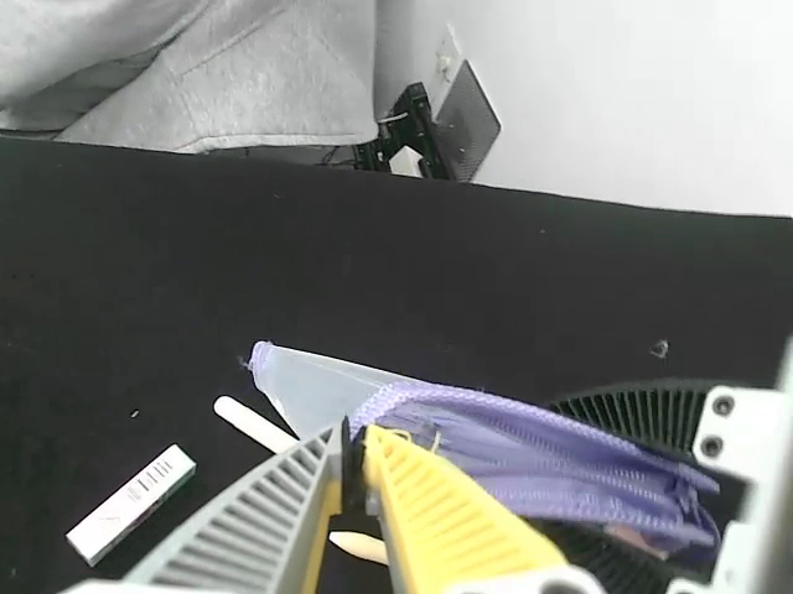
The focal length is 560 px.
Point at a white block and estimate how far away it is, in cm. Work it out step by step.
Pixel: (129, 505)
Edge pixels: (118, 488), (145, 518)
Span in pixels = sqrt((145 - 118)**2 + (518 - 488)**2) = 40 px
True span ~ 1.9 cm
Depth = focal length * true span / span in pixels = 560 * 1.9 / 40 = 26.6 cm
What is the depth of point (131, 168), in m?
0.387
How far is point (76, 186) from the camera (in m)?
0.366
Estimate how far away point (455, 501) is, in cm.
9.9
